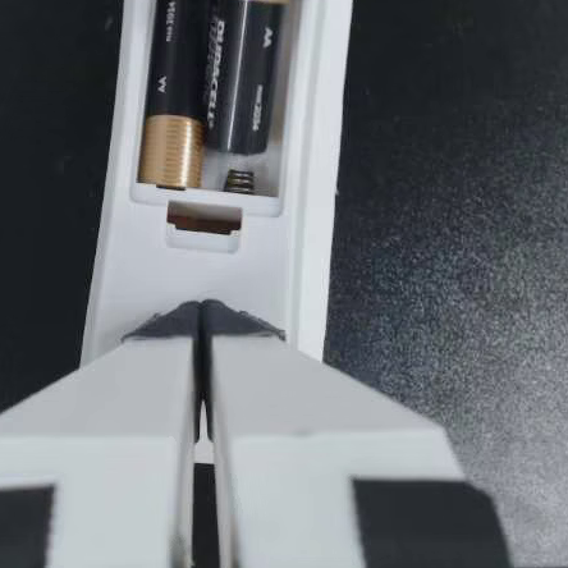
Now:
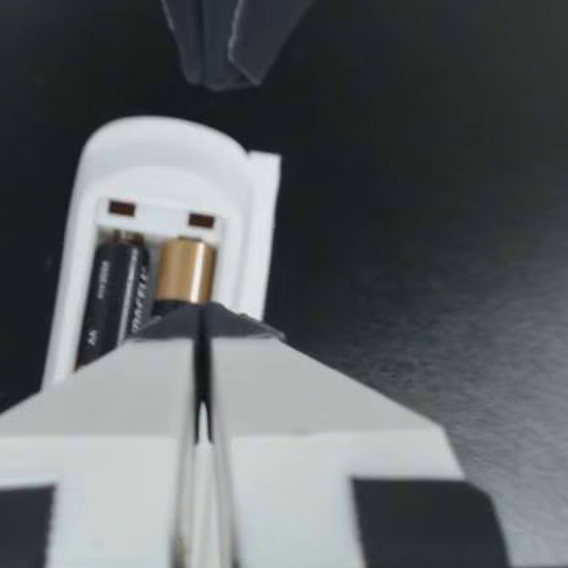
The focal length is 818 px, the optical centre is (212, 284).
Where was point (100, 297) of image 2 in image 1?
[168, 40]
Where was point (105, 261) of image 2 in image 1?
[171, 2]
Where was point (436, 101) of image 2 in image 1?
out of view
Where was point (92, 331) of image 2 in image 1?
[162, 78]
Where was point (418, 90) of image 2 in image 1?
out of view
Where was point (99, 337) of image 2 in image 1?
[169, 83]
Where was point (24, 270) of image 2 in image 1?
[81, 28]
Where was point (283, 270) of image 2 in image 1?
[367, 21]
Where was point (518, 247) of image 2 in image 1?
out of view
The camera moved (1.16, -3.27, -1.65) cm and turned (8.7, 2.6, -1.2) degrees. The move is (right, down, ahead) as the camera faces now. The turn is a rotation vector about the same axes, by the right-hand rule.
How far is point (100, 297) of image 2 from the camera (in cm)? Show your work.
In image 1: (168, 40)
Lens distortion: small
Without the rotation = (168, 40) rotated by (-8.7, -2.6, 1.2) degrees = (136, 169)
Shift in y = 169 - 297 = -128 px
Pixels from centre = 169 - 284 = -115 px
Depth = (focal length · move down - pixels from centre · move ahead) / shift = (818 · (-3.27) - (-115) · (-1.65)) / (-128) = (-2674.86 - 189.75) / (-128) = -2864.61 / (-128) = 22.4 cm
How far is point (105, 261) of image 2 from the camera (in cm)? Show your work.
In image 1: (171, 2)
Lens distortion: small
Without the rotation = (171, 2) rotated by (-8.7, -2.6, 1.2) degrees = (140, 133)
Shift in y = 133 - 261 = -128 px
Pixels from centre = 133 - 284 = -151 px
Depth = (focal length · move down - pixels from centre · move ahead) / shift = (818 · (-3.27) - (-151) · (-1.65)) / (-128) = (-2674.86 - 249.15) / (-128) = -2924.01 / (-128) = 22.8 cm
